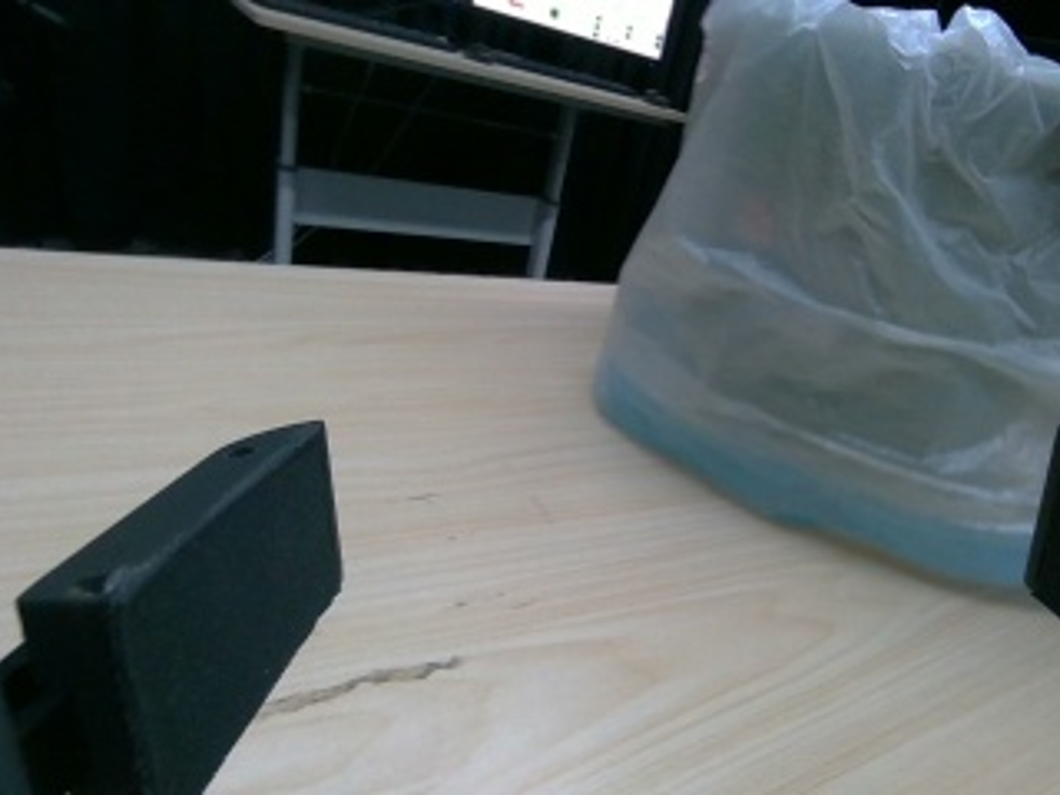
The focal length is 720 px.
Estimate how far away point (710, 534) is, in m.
0.310
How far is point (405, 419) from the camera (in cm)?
33.4
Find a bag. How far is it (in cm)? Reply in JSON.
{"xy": [915, 289], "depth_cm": 28.4}
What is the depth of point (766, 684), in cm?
24.1
